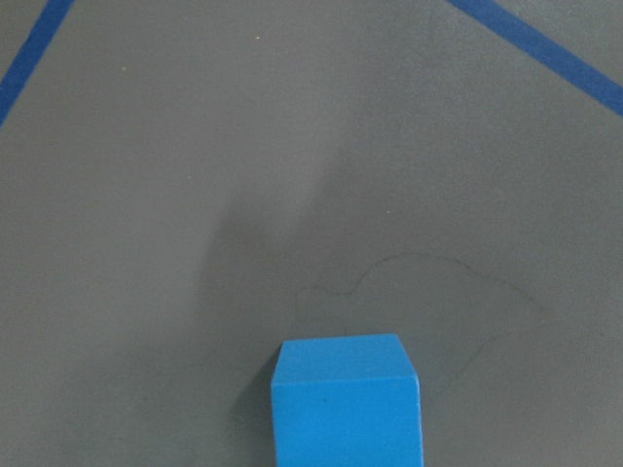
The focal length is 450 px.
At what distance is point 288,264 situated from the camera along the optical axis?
19.5 cm

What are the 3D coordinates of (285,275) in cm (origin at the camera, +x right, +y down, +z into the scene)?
(-1.1, 1.9, 19.6)

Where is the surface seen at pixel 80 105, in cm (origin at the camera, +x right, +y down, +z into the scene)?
(-9.9, -5.4, 19.1)

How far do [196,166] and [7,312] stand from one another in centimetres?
10.8

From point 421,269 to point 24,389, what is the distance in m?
0.186

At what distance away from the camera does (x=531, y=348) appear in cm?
19.6

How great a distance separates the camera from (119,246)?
19.6 centimetres

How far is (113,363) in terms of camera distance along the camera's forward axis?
0.657 ft

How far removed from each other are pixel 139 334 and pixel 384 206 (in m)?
0.122

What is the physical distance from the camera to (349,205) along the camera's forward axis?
19.2 centimetres

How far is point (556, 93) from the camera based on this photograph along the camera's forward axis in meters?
0.187

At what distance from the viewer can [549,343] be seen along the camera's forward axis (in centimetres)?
19.6

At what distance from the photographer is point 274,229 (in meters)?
0.194

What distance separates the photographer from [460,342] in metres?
0.196

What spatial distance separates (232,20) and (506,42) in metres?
0.114

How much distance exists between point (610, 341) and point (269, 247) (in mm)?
154

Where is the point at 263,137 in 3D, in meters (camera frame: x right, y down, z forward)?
(-0.021, -0.040, 0.191)

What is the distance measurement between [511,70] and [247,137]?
11.4 cm
